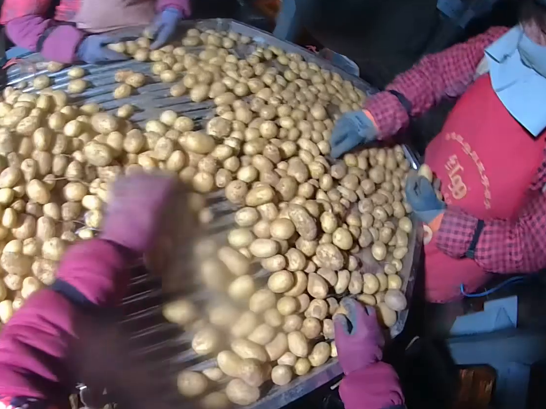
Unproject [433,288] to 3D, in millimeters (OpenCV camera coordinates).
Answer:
(486, 231, 785)

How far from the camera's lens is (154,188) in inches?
17.35

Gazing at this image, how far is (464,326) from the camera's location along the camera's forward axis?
1306 millimetres

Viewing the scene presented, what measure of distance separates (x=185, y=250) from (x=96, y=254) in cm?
19.8

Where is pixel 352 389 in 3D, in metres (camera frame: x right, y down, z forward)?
(0.139, 0.288, 0.408)

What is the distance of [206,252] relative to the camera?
1.699ft

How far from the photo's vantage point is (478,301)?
1544 mm

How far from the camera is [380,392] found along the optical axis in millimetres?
380

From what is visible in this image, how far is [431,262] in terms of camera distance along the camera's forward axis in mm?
738

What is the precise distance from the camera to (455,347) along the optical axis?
0.87 m

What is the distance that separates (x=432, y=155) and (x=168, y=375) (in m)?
0.82

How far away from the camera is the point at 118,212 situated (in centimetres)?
41.7

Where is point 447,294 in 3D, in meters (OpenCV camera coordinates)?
(0.544, 0.251, 0.786)

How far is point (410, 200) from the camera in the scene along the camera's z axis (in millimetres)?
628
